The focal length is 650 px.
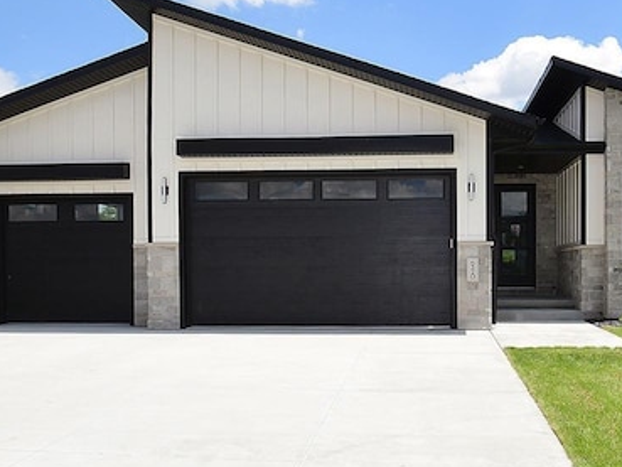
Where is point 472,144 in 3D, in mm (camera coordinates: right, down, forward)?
(2773, -1528, 10877)

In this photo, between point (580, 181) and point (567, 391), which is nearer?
point (567, 391)

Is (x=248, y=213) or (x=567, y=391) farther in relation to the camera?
(x=248, y=213)

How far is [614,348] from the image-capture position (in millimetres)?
8875

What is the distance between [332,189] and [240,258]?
2.07 meters

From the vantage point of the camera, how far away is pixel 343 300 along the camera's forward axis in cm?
1161

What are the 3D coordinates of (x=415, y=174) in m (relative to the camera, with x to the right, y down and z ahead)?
(1.82, -1.03, 11.21)

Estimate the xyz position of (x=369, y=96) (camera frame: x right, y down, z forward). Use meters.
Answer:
(1.02, -2.38, 11.19)

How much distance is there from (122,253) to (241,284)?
2.47 m

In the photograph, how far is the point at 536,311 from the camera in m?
12.8

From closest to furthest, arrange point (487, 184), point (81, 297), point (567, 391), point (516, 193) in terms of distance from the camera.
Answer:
1. point (567, 391)
2. point (487, 184)
3. point (81, 297)
4. point (516, 193)

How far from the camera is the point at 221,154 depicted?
37.8 ft

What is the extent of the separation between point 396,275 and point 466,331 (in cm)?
151

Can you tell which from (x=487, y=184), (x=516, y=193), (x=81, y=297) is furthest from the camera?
(x=516, y=193)

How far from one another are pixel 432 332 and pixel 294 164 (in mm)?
3733

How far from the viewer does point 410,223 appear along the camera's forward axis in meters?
11.3

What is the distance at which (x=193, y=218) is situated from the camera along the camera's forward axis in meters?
12.1

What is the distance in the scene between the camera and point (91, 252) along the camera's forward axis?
12992 mm

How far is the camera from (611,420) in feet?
17.6

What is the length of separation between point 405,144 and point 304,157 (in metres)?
1.79

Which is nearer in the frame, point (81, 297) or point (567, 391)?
point (567, 391)

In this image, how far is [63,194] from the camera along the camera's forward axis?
12900mm

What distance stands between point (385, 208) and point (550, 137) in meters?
4.23
